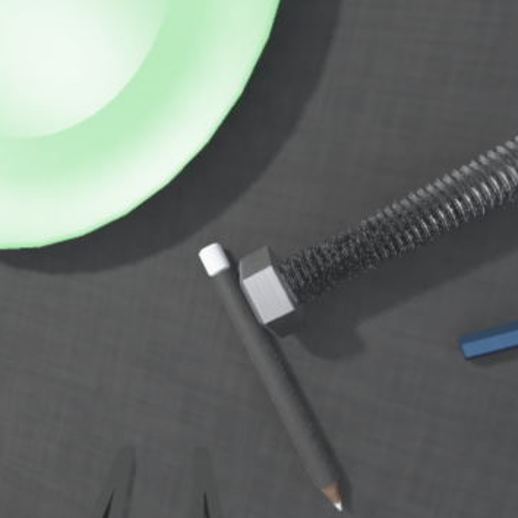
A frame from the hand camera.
the pen located at [271, 373] left-right relation to gripper = right
alignment offset from the gripper's centerline to the bolt located at [391, 231] (metres; use signs: + is right and down) = (0.076, -0.024)
finger alignment to the spot at [201, 88] (metres; positive means right and down) = (0.007, -0.068)
